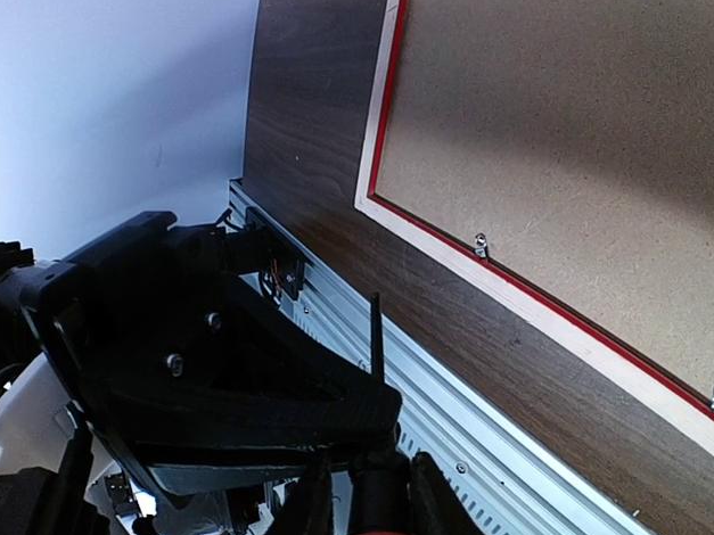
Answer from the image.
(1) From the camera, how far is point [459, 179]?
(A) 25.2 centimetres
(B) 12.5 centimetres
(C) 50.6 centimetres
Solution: (A)
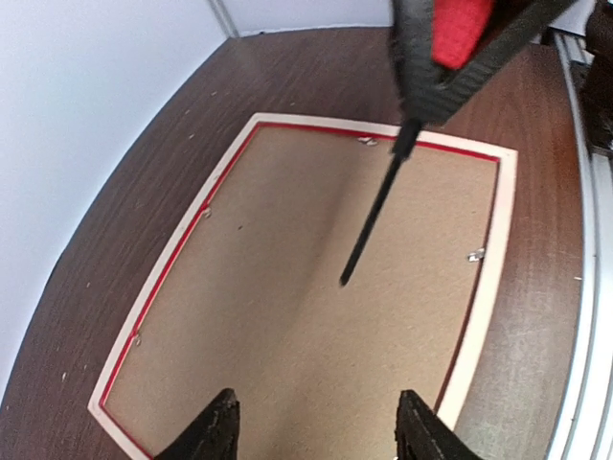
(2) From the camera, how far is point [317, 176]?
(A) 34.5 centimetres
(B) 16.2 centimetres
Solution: (A)
